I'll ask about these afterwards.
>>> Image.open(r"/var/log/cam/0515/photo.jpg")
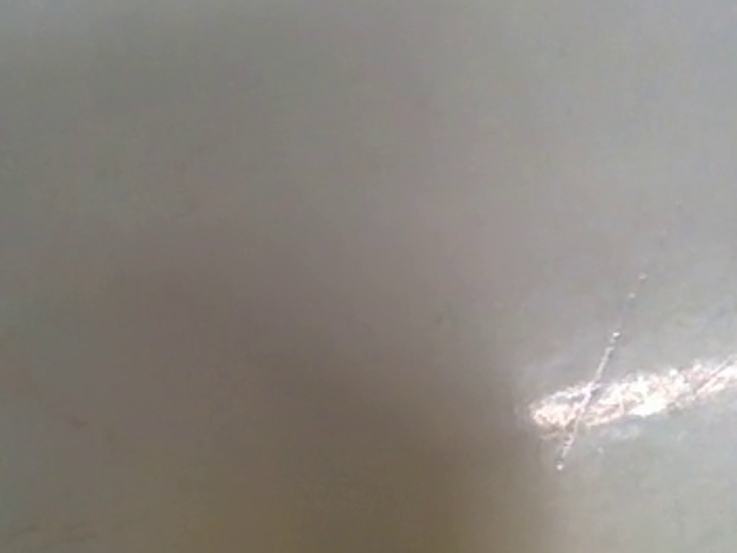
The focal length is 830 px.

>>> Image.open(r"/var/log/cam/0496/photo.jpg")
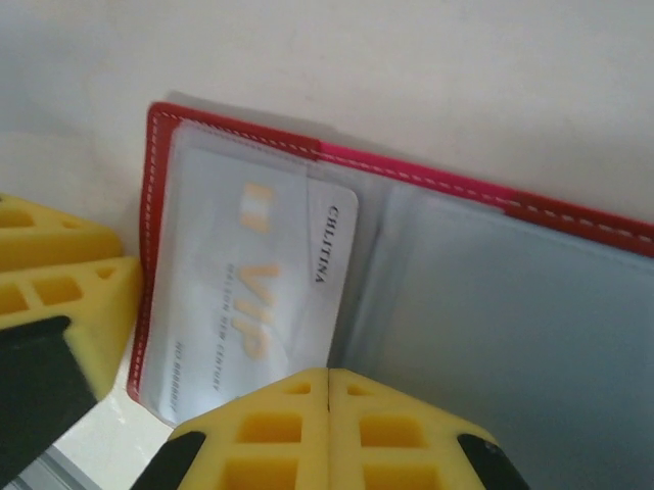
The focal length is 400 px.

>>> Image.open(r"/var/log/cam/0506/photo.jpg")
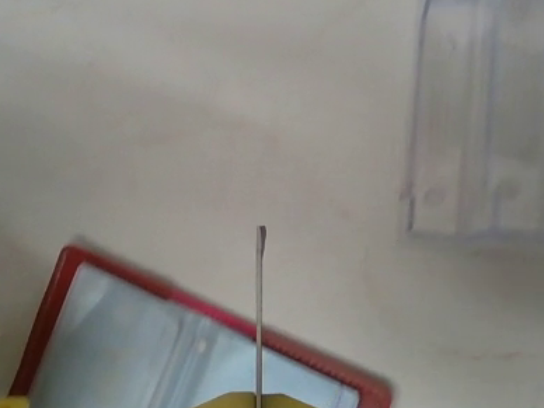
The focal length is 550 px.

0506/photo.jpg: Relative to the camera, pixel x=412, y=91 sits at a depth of 22.2 cm.
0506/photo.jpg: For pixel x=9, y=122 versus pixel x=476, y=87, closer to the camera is pixel x=476, y=87.
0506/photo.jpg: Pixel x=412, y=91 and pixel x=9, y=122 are 20.3 cm apart.
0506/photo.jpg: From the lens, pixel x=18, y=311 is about 26.2 cm away.
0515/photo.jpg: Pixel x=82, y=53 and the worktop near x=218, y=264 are 1.9 cm apart.
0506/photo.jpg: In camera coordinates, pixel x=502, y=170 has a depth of 20.6 cm.
